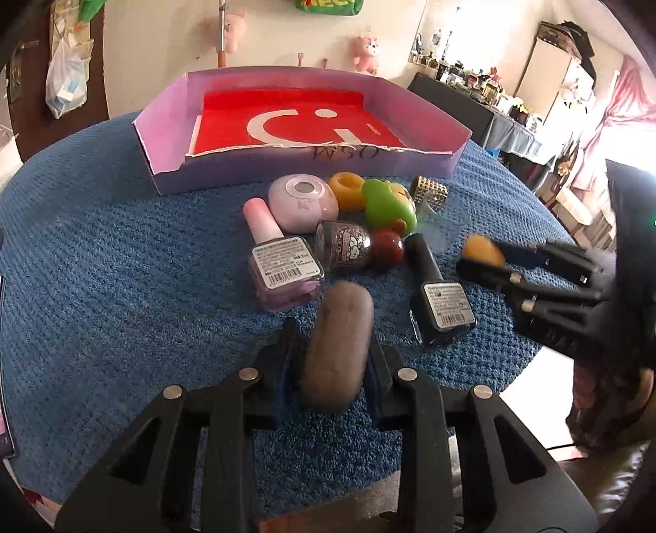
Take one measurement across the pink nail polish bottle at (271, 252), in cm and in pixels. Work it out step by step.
Physical span ≈ 3.3 cm
Edge pixels: (248, 260), (306, 242)
Span in pixels = √((306 − 248)² + (260 − 242)²) = 61 px
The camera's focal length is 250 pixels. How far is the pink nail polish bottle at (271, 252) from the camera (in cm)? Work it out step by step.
Depth = focal length × physical span ÷ span in pixels = 250 × 3.3 ÷ 61 = 13.5 cm
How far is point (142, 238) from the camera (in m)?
0.144
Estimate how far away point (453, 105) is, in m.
1.082
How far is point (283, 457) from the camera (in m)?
0.087
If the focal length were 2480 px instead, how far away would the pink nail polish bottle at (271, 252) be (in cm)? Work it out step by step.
Depth = focal length × physical span ÷ span in pixels = 2480 × 3.3 ÷ 61 = 134.2 cm
